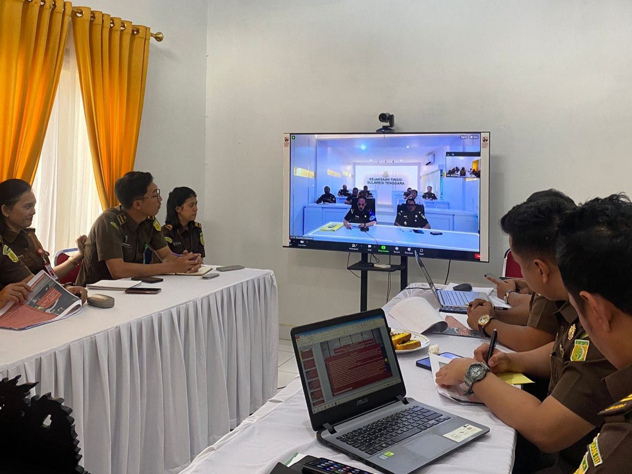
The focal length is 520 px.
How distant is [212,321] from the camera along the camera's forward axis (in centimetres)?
268

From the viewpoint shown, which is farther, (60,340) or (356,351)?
(60,340)

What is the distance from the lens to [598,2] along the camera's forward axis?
355 cm

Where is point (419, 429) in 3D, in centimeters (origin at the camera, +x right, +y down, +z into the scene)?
(24, 44, 119)

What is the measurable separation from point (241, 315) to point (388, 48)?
97.8 inches

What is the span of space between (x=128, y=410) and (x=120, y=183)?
1.67 m

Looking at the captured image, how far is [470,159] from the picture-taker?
3694 mm

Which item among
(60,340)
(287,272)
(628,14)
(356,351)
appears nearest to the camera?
(356,351)

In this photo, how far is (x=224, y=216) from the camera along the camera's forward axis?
192 inches

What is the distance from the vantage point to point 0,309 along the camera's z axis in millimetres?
2129

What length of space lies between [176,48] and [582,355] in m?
4.24

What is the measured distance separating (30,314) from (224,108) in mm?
3113

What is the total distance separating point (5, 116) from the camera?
3.09m

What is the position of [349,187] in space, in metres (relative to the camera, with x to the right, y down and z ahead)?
(0.26, -0.39, 4.12)

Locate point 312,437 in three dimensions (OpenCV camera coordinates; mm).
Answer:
(-8, 454, 1186)

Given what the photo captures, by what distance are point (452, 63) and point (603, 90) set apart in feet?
3.51

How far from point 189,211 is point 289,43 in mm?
1740

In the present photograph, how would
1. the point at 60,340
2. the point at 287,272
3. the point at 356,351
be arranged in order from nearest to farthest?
the point at 356,351
the point at 60,340
the point at 287,272

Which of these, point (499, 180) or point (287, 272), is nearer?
point (499, 180)

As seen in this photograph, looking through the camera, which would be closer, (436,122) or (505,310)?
(505,310)

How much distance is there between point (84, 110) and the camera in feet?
12.1

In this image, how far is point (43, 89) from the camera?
10.8 feet

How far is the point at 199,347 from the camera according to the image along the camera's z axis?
8.47 feet
